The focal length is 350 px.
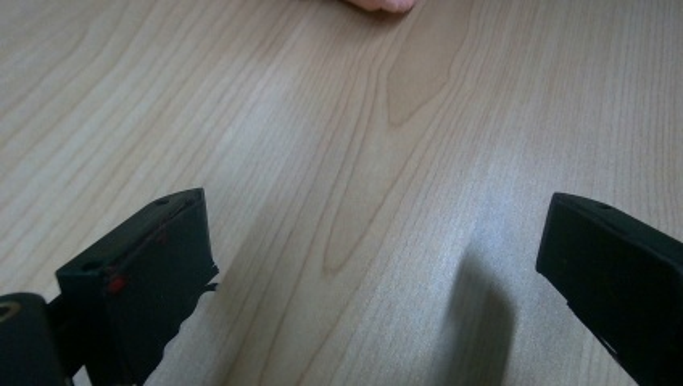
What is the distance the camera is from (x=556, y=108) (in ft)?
0.451

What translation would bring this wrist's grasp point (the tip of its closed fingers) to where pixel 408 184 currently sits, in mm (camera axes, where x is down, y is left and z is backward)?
(-11, -13, -7)

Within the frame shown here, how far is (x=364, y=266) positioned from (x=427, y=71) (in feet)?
0.277

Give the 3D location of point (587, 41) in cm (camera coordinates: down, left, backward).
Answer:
(-6.8, -10.9, -15.4)

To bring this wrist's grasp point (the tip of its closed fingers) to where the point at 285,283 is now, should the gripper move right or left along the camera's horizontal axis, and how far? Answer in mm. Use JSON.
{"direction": "left", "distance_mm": 26}

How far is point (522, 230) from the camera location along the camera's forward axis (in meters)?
0.116

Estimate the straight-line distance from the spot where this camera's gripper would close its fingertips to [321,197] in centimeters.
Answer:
1.8

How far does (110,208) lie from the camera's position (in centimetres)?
11.2

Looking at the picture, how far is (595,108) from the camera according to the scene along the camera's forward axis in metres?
0.139

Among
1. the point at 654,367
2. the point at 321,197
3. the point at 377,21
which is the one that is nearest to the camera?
the point at 654,367

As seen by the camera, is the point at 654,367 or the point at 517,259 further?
the point at 517,259

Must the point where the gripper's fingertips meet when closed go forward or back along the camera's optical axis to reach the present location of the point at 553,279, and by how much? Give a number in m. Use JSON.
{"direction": "back", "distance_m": 0.026}

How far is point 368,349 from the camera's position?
0.324ft

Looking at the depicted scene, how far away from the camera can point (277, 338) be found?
0.099m

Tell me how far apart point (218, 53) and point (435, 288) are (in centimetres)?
12.1

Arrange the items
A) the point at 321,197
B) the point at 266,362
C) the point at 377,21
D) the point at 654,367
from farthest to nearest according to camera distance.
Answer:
the point at 377,21
the point at 321,197
the point at 266,362
the point at 654,367

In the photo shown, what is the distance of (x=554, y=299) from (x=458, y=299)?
0.100ft

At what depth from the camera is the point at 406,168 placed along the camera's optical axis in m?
0.123

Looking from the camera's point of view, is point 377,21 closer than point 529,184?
No

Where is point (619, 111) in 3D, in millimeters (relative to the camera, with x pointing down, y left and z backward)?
(-33, -111, -139)

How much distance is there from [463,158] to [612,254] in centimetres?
6.3

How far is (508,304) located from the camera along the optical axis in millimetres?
106

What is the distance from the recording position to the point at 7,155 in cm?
11.8

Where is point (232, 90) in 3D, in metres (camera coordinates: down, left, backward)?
(-0.039, 0.042, -0.133)

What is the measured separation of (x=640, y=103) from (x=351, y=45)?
120 mm

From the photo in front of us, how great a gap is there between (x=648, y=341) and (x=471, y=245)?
52mm

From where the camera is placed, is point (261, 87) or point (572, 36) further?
point (572, 36)
